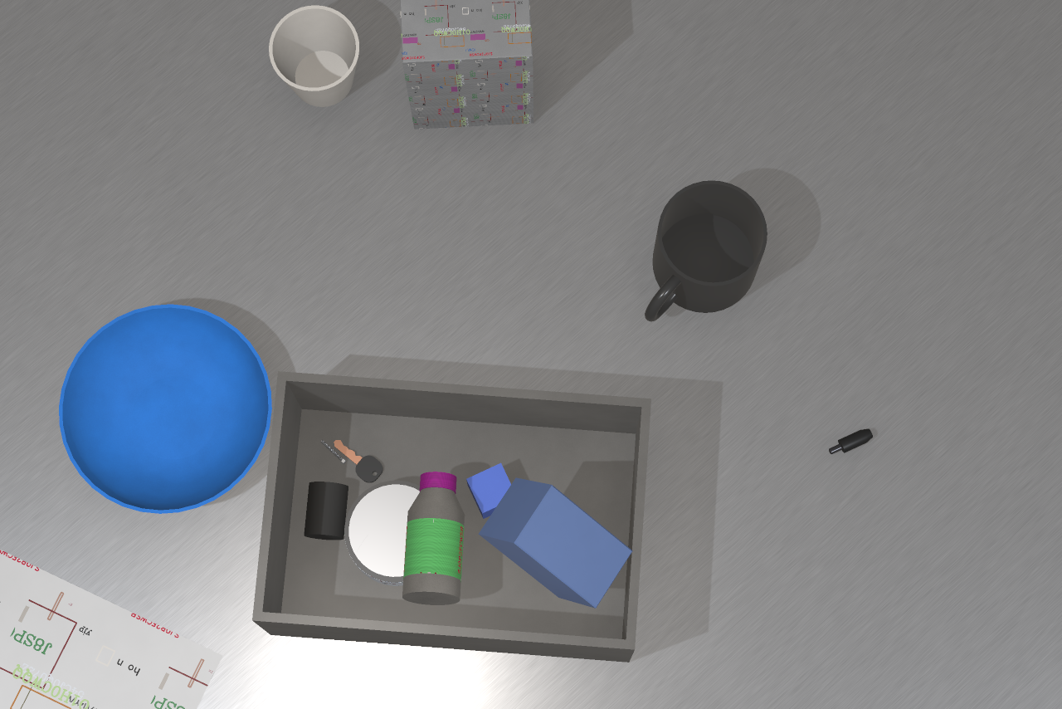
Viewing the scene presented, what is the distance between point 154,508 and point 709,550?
464 millimetres

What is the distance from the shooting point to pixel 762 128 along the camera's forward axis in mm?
1944

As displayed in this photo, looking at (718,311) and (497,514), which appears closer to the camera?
(497,514)

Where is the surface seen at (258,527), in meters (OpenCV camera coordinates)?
(-0.230, 0.146, 1.870)

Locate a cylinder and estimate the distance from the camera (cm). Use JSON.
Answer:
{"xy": [326, 510], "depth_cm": 183.6}

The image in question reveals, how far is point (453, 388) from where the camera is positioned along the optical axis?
1.772 metres

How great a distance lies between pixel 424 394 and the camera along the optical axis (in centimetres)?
178.7

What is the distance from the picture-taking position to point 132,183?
193.7 cm

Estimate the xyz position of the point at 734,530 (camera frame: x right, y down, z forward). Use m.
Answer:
(0.172, 0.149, 1.867)

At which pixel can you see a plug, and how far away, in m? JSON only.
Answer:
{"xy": [852, 441], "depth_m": 1.870}

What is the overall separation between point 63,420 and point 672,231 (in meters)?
0.542

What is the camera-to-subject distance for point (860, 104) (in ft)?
6.392

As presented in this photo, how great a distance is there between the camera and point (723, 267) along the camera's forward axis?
1.913m

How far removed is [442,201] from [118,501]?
38.1 centimetres

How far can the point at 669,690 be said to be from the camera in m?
1.838

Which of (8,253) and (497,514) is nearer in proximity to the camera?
(497,514)

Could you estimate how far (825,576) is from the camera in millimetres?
1858

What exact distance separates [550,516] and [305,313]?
1.093ft
